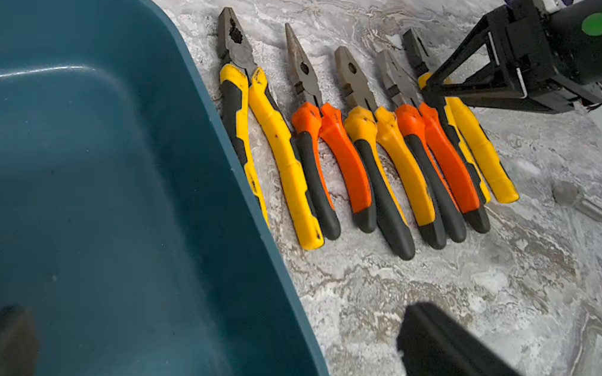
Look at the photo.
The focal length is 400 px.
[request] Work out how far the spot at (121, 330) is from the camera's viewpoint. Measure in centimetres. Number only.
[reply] 19.3
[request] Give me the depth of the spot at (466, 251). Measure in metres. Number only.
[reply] 0.363
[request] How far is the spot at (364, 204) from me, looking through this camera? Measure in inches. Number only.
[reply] 11.9
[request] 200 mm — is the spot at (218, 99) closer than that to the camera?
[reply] no
